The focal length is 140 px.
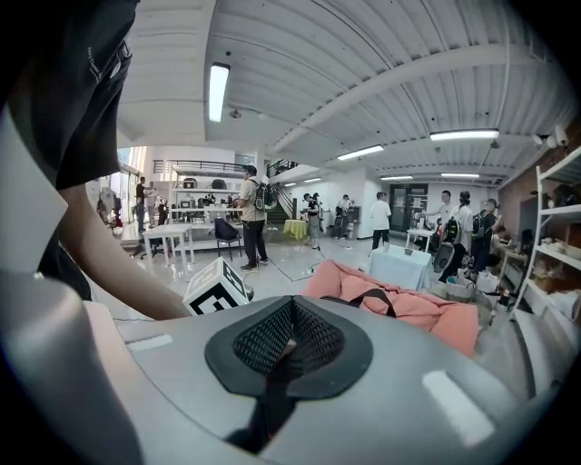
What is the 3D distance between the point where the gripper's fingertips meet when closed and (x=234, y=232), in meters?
2.756

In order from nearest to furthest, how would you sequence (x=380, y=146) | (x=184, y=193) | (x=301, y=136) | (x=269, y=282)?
(x=269, y=282) < (x=380, y=146) < (x=184, y=193) < (x=301, y=136)

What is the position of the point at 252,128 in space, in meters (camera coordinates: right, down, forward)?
(-0.895, -2.315, 2.655)

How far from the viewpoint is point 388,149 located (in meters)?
2.928

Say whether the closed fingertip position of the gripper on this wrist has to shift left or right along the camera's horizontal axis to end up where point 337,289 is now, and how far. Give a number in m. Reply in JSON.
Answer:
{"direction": "right", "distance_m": 0.196}

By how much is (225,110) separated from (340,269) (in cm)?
309.7

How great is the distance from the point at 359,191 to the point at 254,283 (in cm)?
465.2

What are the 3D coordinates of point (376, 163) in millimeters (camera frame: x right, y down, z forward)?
(2980, -2333, 4139)

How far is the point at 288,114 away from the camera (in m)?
2.185

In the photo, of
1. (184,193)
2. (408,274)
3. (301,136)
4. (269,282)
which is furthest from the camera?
(301,136)

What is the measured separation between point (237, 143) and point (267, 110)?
158.5 cm

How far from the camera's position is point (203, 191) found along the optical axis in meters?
2.662

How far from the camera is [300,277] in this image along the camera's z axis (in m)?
2.161

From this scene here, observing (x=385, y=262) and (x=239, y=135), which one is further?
(x=239, y=135)

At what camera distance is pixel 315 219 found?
12.063 feet

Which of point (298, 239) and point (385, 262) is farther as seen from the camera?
point (298, 239)

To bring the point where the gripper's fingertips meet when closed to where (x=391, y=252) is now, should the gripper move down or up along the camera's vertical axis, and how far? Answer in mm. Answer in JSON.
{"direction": "down", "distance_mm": 217}

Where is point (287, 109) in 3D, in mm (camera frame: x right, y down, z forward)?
(-86, -2183, 2016)

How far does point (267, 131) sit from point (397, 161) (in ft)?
13.250

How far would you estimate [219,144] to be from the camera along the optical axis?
9.948ft

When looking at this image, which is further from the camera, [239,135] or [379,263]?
[239,135]

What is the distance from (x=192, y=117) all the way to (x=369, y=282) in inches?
141.85

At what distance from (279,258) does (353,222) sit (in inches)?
133.75

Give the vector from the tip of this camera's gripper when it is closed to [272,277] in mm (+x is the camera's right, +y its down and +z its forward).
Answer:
(-302, 713, 2016)

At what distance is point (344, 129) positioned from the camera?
249.3 centimetres

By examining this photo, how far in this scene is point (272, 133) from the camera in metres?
2.924

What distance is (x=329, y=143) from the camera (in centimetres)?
323.2
